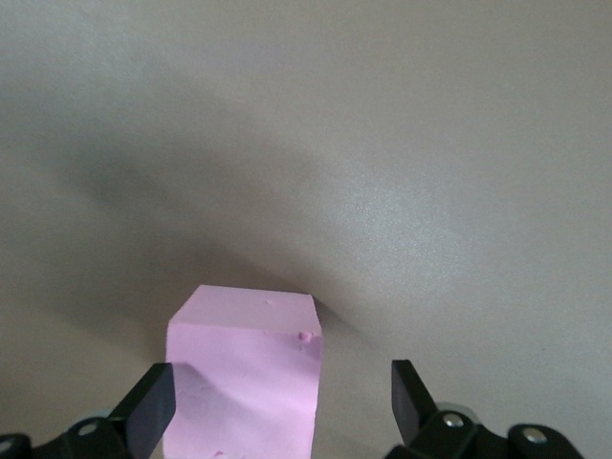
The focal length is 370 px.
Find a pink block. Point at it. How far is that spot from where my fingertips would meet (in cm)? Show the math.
Where the fingertips would meet: at (283, 365), depth ≈ 16.4 cm
Pink block: at (245, 348), depth ≈ 14.9 cm
Ahead = object depth - fingertip depth = 14.9 - 16.4 = -1.5 cm
Right of the fingertips ≈ -1.5 cm
Down from the fingertips ≈ -1.2 cm
Total distance = sqrt(ahead^2 + right^2 + down^2) = sqrt((-1.5)^2 + (-1.5)^2 + (-1.2)^2) = 2.4 cm
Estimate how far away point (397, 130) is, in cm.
19.8
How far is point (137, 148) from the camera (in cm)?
19.3
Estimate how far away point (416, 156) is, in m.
0.201
